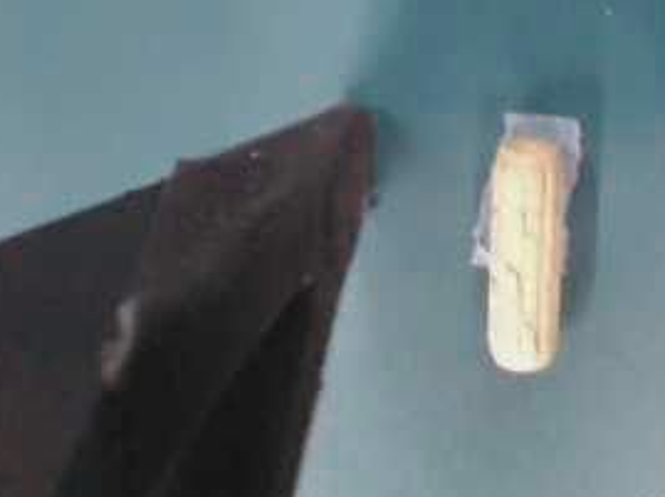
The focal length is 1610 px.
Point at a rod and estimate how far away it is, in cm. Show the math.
Position in the image: (530, 250)
Edges: (507, 371), (538, 115)
Size in pixels = sqrt((538 - 507)**2 + (371 - 115)**2) = 258 px
Actual size ~ 3.0 cm
Distance from the camera = focal length * actual size / size in pixels = 1610 * 3.0 / 258 = 18.7 cm
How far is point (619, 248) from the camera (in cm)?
19.2
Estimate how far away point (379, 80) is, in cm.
18.6
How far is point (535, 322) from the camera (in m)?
0.185
